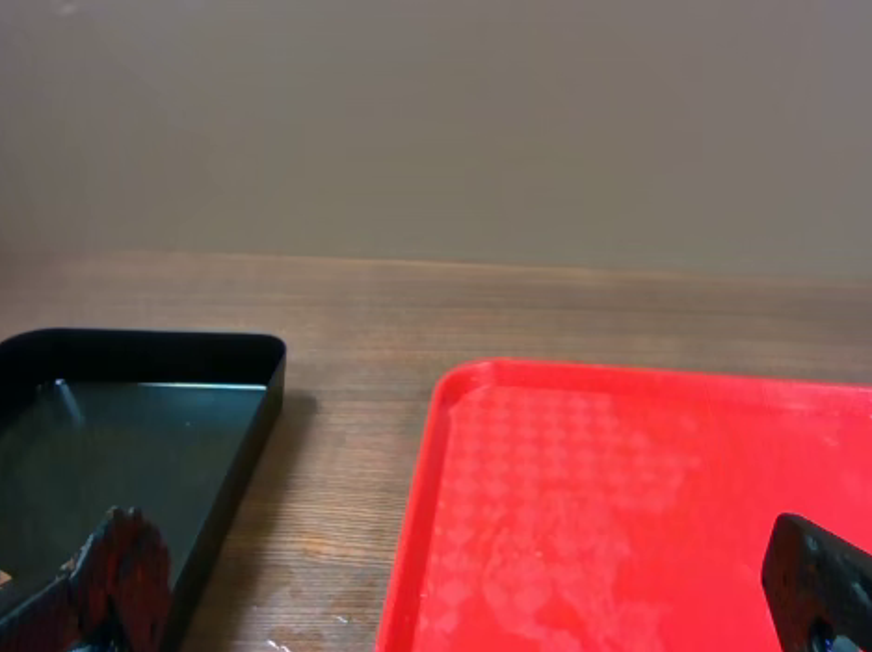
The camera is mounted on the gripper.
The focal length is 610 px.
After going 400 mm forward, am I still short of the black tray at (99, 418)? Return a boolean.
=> false
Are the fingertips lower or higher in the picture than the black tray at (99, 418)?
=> In the picture, the fingertips appear lower than the black tray at (99, 418).
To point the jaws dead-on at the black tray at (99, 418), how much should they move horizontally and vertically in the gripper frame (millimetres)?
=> The sideways and vertical offset from the gripper's axis to the black tray at (99, 418) is 230 mm to the left and 141 mm down.
